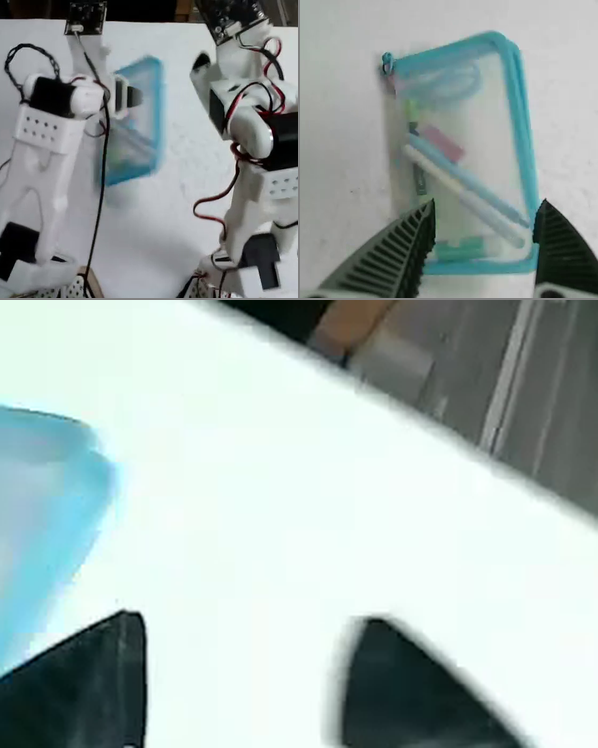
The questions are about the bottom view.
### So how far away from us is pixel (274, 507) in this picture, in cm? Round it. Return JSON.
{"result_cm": 47}

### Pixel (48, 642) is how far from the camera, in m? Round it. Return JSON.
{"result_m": 0.39}

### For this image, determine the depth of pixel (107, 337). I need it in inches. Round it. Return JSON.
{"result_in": 19}

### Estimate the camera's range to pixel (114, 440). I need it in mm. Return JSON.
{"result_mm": 452}

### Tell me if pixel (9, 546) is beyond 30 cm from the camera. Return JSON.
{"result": true}

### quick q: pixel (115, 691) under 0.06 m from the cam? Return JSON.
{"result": false}

